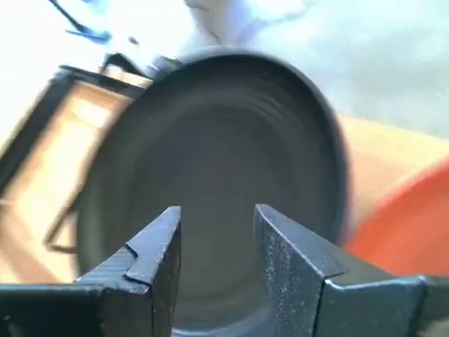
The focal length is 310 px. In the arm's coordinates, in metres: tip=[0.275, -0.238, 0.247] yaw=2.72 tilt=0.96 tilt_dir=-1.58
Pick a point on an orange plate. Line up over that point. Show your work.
Orange plate: at (412, 213)
Where the gripper would land: (329, 290)
Error right in the image: about 0.066 m
Error up in the image: about 0.013 m
Image right, in the arm's axes = (cos(yaw), sin(yaw)) = (cos(2.72), sin(2.72)) = (-0.912, 0.409)
Image up, in the arm's axes = (-sin(yaw), cos(yaw)) = (-0.409, -0.912)
Move = error right * image right + error up * image up = 0.066 * (-0.912, 0.409) + 0.013 * (-0.409, -0.912) = (-0.066, 0.015) m
Goal = tip + move = (0.275, -0.238) + (-0.066, 0.015) = (0.209, -0.223) m
Length of the move = sqrt((-0.066)^2 + 0.015^2) = 0.068 m
Lined up to begin with (within 0.02 m)? 0.068 >= 0.02, so no
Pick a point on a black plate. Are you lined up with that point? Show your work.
Black plate: at (211, 165)
Where the gripper would land: (329, 290)
Error right in the image: about -0.037 m
Error up in the image: about 0.063 m
Image right, in the arm's axes = (cos(yaw), sin(yaw)) = (cos(2.72), sin(2.72)) = (-0.912, 0.409)
Image up, in the arm's axes = (-sin(yaw), cos(yaw)) = (-0.409, -0.912)
Move = error right * image right + error up * image up = -0.037 * (-0.912, 0.409) + 0.063 * (-0.409, -0.912) = (0.008, -0.073) m
Goal = tip + move = (0.275, -0.238) + (0.008, -0.073) = (0.283, -0.311) m
Length of the move = sqrt(0.008^2 + (-0.073)^2) = 0.073 m
Lined up (within 0.02 m)? 0.073 >= 0.02, so no
